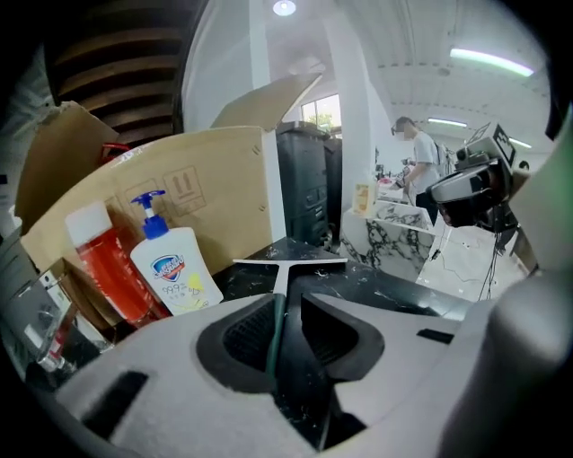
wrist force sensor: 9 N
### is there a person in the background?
Yes, someone wearing a cap is standing at the back right.

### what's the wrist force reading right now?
9 N

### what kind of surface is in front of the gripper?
A dark, glossy countertop with white marks

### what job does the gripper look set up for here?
Possibly wiping with a squeegee-like tool

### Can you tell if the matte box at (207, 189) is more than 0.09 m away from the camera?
Yes.

